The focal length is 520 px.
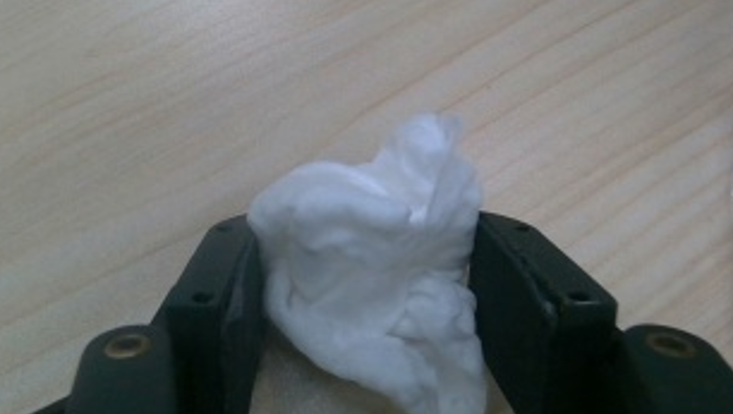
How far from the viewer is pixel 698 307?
0.118m

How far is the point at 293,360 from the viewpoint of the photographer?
90 mm

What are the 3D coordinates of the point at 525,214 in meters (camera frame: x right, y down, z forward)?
(0.037, 0.002, 0.125)

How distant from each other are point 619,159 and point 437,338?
3.07 inches

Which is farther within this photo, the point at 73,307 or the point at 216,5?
the point at 216,5

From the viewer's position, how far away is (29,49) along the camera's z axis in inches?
5.29

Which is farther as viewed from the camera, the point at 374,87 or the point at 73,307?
the point at 374,87

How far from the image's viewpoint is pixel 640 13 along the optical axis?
16.1 centimetres

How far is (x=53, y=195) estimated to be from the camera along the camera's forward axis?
0.377ft

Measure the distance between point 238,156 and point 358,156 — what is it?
2.9cm

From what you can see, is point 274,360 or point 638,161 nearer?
point 274,360

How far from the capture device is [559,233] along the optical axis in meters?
0.123

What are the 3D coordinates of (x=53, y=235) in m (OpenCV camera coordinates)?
(-0.071, 0.006, 0.110)

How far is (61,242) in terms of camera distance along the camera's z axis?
11.0 cm

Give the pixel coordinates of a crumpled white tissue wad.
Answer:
(374, 283)

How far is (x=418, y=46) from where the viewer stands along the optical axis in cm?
14.7

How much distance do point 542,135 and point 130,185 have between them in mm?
102

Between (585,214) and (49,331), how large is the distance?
122 millimetres
